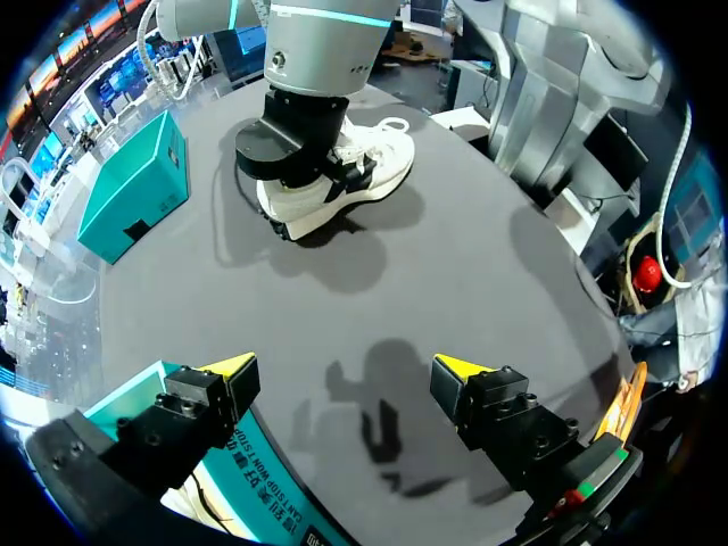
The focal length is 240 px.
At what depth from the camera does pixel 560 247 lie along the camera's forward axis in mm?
333

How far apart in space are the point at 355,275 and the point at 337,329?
0.079m

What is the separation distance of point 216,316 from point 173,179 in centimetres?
32.3

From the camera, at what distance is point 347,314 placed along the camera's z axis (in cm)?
31.4

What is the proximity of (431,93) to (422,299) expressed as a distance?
8.876 feet

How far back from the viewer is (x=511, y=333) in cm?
28.4

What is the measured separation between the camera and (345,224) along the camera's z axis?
0.373 metres

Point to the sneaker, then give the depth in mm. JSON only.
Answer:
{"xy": [375, 159], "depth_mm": 348}

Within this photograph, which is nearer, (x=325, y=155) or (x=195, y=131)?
(x=325, y=155)

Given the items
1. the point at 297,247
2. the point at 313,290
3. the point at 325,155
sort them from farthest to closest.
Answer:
1. the point at 297,247
2. the point at 313,290
3. the point at 325,155

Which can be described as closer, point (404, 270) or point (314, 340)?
point (314, 340)

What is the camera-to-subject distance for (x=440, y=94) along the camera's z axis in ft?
6.571

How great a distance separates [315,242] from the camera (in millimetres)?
363

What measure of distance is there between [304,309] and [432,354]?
18.1cm

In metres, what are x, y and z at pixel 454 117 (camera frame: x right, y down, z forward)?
(0.449, -0.691, 0.860)

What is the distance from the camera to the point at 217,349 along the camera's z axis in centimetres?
30.0

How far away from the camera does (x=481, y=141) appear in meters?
0.819

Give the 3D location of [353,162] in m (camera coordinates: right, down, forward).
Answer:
(-0.003, -0.157, 0.323)
